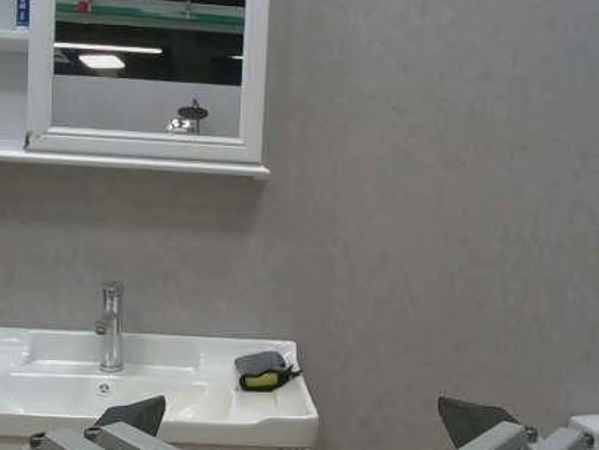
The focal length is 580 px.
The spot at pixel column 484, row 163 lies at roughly 53 in from the camera.
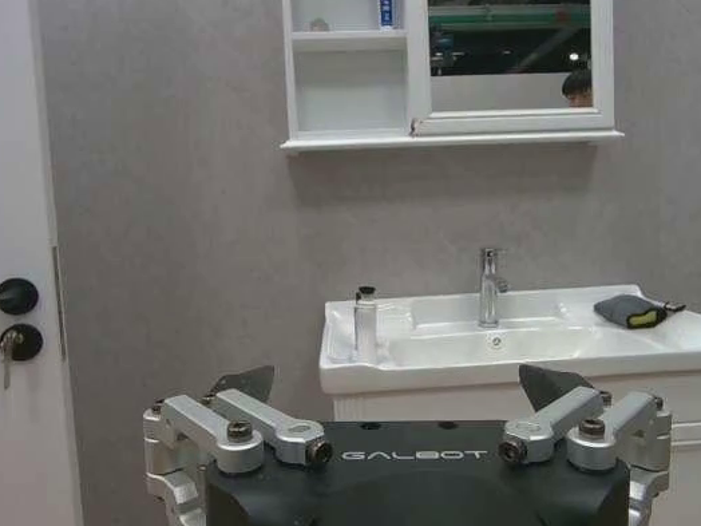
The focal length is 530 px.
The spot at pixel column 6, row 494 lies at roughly 30 in from the camera.
